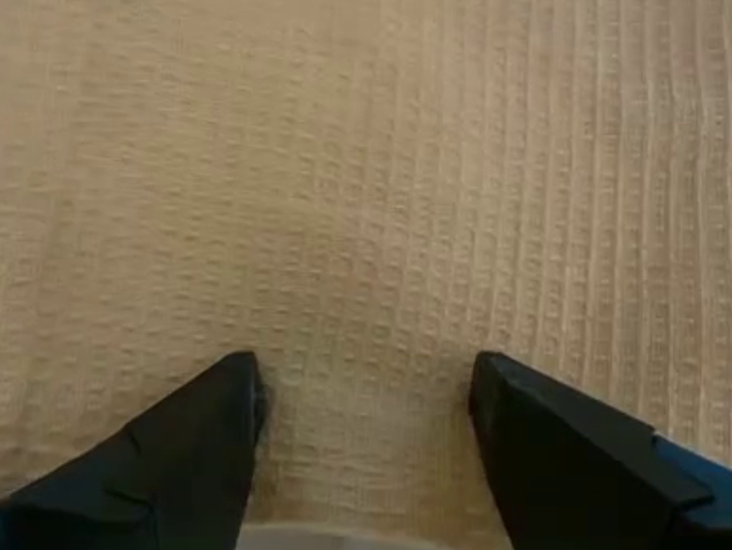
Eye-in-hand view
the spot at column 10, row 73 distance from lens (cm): 10.6
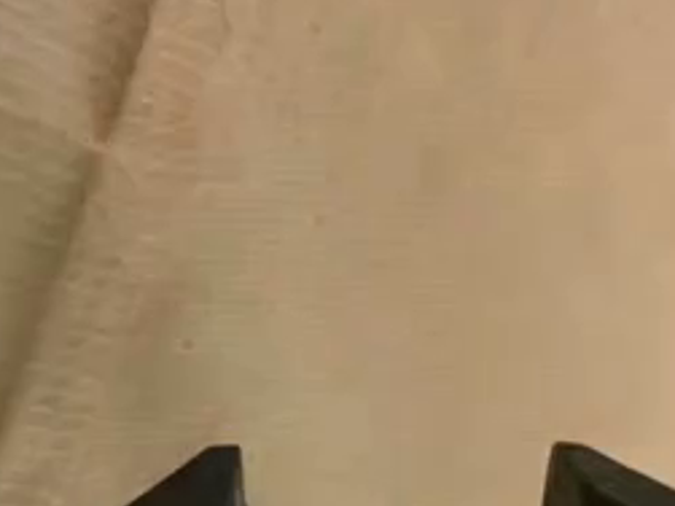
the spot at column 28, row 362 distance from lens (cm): 14.1
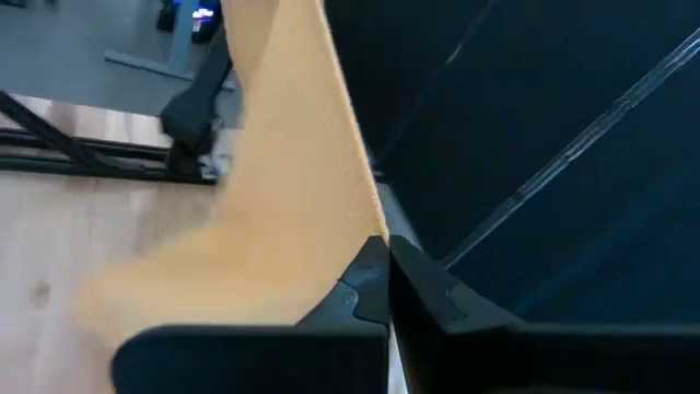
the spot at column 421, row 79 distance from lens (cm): 201.5
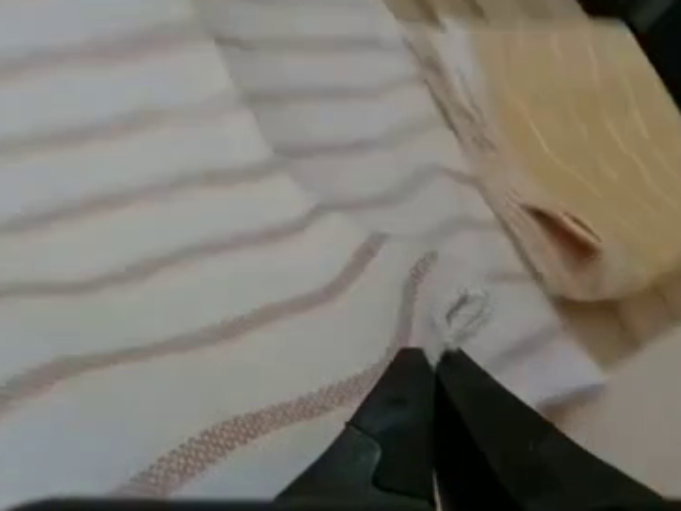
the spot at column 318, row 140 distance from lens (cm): 29.4
